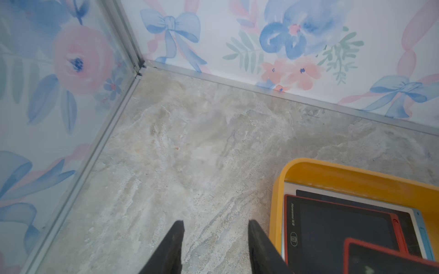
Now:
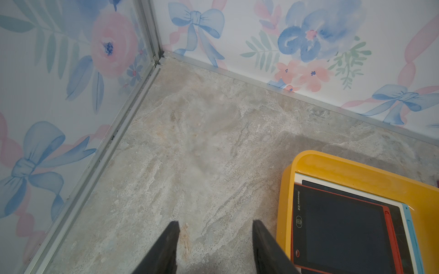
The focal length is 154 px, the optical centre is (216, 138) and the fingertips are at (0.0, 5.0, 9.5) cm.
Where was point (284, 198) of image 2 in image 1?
[273, 214]
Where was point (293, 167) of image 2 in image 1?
[281, 178]
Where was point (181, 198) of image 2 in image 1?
[162, 220]
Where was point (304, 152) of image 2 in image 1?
[294, 160]
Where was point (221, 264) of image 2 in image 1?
out of view
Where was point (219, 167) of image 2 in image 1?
[204, 182]
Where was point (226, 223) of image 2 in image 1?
[212, 246]
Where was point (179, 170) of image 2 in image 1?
[160, 189]
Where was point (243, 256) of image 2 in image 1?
out of view
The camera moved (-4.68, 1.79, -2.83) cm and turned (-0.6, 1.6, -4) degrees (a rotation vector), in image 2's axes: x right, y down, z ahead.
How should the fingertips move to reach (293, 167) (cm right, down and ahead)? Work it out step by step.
In image 1: (281, 178)
Lens distortion: small
With the camera's turn undone = (281, 178) rotated by (0.6, -1.6, 4) degrees = (273, 180)
Shift in x = 273 − 293 = -20 px
Pixels from centre = 273 − 216 = 57 px
Depth = (focal length × move right − pixels from centre × move ahead) ÷ shift = (154 × (-4.68) − 57 × (-2.83)) ÷ (-20) = (-720.72 − (-161.31)) ÷ (-20) = -559.41 ÷ (-20) = 28.0 cm
Right of the camera ≈ 13.9 cm
Down from the camera ≈ 4.9 cm
Offset = (right, down, depth) − fingertips = (13.9, 4.9, 28.0) − (0.0, 5.0, 9.5) = (13.9, -0.1, 18.5) cm
Between the fingers? no
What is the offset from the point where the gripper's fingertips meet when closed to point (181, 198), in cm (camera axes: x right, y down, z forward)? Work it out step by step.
In image 1: (162, 220)
Lens distortion: small
With the camera's turn undone = (162, 220) rotated by (0.6, -1.6, 4) degrees = (152, 215)
Shift in x = 152 − 181 = -29 px
Pixels from centre = 152 − 216 = -64 px
Depth = (focal length × move right − pixels from centre × move ahead) ÷ shift = (154 × (-4.68) − (-64) × (-2.83)) ÷ (-29) = (-720.72 − 181.12) ÷ (-29) = -901.84 ÷ (-29) = 31.1 cm
Right of the camera ≈ -7.1 cm
Down from the camera ≈ 11.3 cm
Offset = (right, down, depth) − fingertips = (-7.1, 11.3, 31.1) − (0.0, 5.0, 9.5) = (-7.1, 6.3, 21.6) cm
Between the fingers? no
